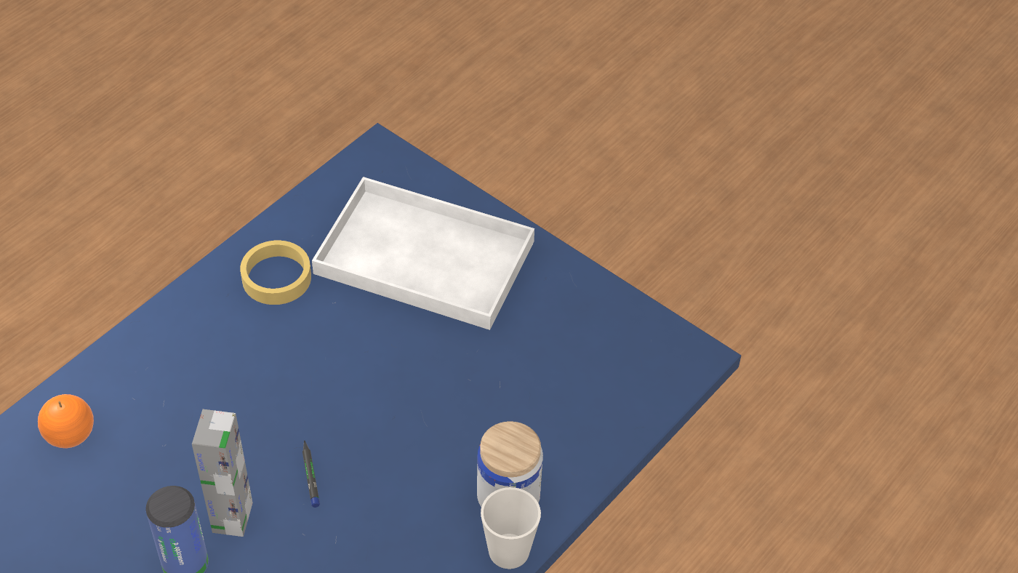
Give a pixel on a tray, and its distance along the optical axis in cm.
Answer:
[425,252], 215.8 cm

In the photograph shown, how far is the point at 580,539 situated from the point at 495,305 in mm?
788

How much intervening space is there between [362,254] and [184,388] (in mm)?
307

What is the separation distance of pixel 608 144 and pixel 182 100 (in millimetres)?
909

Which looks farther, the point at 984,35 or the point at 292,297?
the point at 984,35

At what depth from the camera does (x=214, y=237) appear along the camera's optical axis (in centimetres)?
314.6

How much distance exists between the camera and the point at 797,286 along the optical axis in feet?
10.171

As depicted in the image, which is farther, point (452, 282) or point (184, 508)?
point (452, 282)

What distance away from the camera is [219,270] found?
213.3 centimetres

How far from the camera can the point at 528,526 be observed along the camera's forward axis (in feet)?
6.082

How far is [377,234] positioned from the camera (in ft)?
7.141

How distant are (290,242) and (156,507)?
503 millimetres

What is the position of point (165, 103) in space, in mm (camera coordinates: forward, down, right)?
(3380, -387, -727)

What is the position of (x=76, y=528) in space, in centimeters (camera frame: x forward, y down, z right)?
(187.8, 28.4, -50.9)

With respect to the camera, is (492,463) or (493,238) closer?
(492,463)

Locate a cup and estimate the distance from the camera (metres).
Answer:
[510,521], 1.867 metres

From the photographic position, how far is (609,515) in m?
2.763

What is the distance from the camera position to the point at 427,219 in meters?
2.196

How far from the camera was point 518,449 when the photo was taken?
1.832 meters
